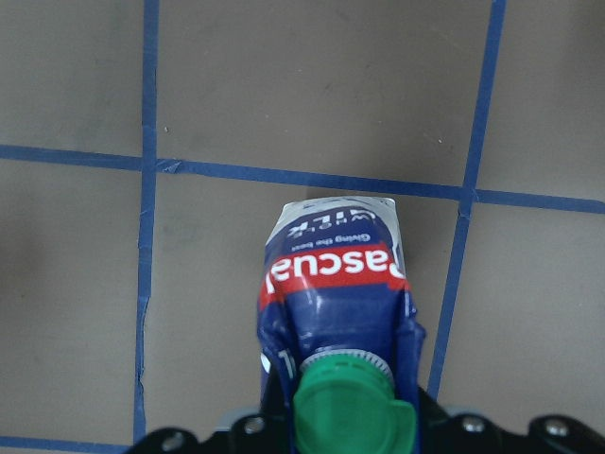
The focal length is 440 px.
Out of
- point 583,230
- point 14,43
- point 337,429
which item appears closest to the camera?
point 337,429

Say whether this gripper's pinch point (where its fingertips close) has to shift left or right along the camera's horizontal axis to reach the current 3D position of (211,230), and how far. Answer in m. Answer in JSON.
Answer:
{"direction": "left", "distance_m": 0.081}

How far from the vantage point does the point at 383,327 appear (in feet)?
0.460

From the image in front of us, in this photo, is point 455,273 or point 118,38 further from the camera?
point 455,273

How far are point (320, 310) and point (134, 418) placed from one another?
287mm

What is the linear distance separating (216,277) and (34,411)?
18.8 cm

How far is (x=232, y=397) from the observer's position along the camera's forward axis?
0.354m

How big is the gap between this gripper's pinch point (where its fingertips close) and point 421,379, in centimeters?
22.0

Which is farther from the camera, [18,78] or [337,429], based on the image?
[18,78]

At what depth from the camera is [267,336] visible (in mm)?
141

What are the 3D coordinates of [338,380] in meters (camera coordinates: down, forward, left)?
(0.044, 0.126, -0.010)

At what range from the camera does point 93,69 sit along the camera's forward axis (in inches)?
11.79

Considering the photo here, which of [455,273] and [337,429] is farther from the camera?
[455,273]

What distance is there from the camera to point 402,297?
145 millimetres

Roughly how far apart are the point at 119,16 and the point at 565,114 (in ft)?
1.041

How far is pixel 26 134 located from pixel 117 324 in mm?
152

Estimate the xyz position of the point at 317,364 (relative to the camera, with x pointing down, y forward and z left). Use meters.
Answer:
(0.041, 0.133, -0.004)

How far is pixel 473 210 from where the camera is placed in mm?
326

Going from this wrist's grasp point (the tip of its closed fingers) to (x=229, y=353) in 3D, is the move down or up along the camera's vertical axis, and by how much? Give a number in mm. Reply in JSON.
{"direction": "down", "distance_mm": 41}

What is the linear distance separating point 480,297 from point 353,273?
23.2cm

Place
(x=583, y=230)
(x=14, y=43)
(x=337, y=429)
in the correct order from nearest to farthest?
(x=337, y=429) < (x=14, y=43) < (x=583, y=230)

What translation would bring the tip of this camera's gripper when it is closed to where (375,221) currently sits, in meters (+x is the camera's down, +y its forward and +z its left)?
(-0.060, 0.016, -0.017)

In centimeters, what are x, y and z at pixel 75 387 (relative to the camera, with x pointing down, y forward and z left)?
(12.6, 34.8, 18.2)

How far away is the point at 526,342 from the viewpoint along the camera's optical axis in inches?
13.78

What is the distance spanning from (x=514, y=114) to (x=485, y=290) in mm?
132

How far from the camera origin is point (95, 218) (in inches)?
12.63

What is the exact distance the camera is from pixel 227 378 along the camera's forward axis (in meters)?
0.350
